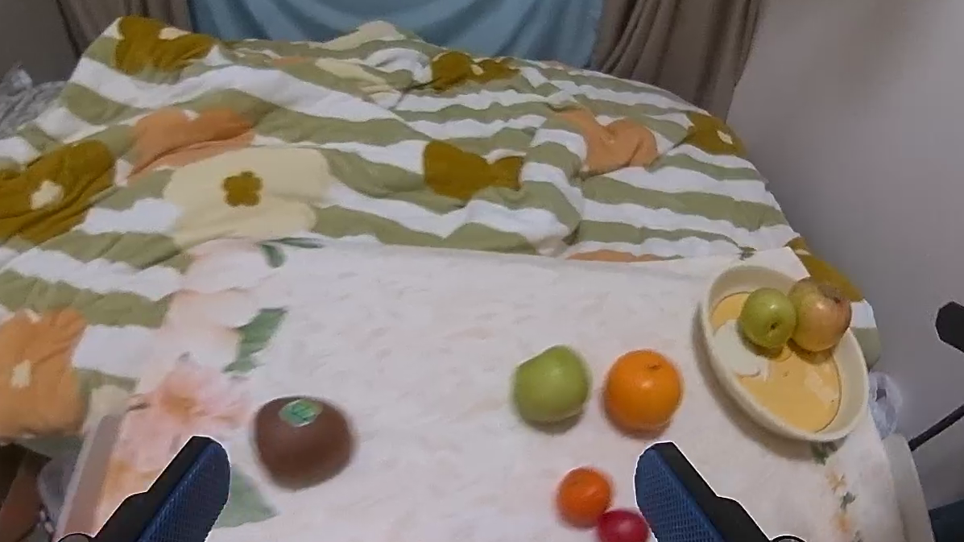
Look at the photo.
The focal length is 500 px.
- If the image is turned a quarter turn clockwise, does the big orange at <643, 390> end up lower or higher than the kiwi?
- Lower
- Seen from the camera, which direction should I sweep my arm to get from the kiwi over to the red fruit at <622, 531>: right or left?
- Right
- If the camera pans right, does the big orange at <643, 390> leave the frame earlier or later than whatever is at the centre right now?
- Later
